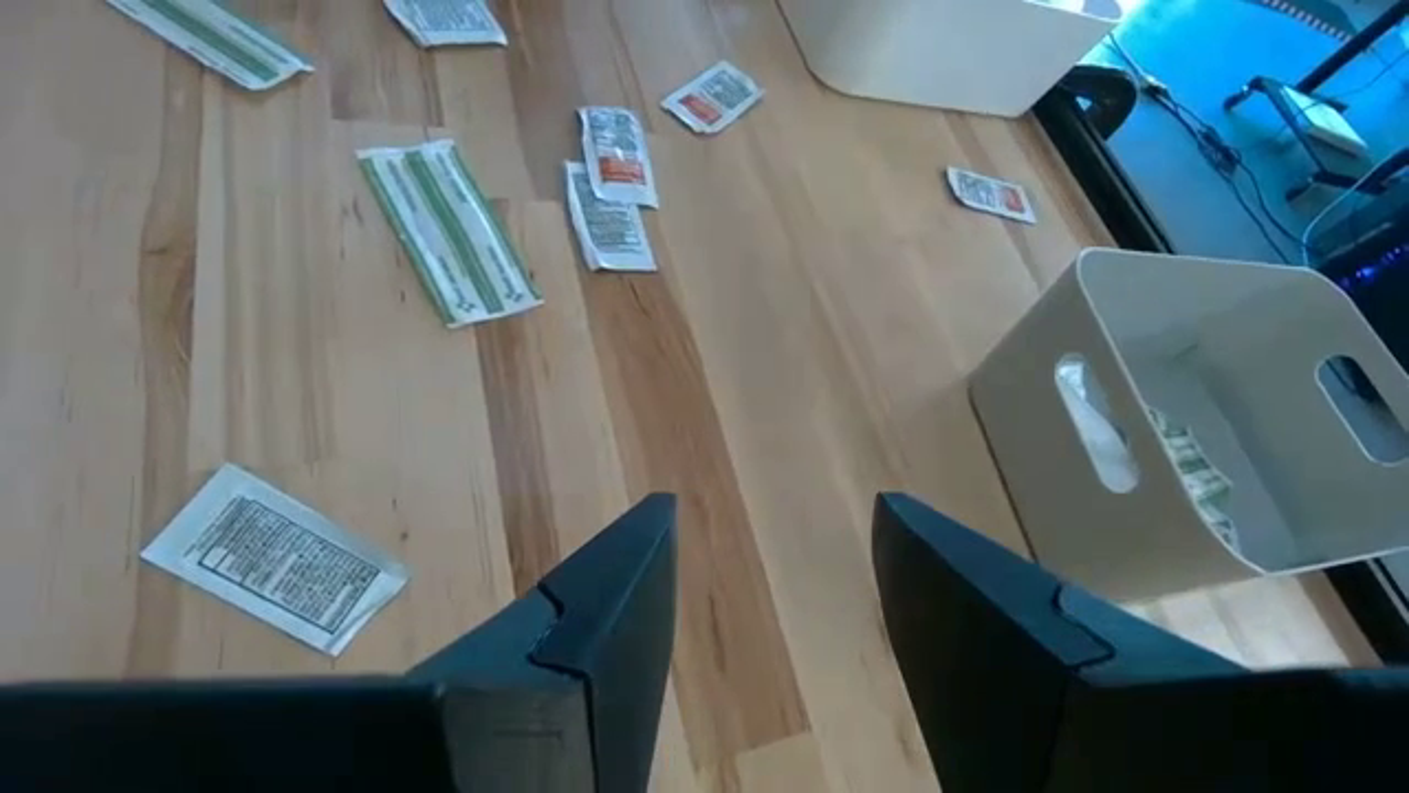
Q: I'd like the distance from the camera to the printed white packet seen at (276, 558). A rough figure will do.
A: 20 centimeters
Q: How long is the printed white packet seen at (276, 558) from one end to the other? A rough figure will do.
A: 6 centimeters
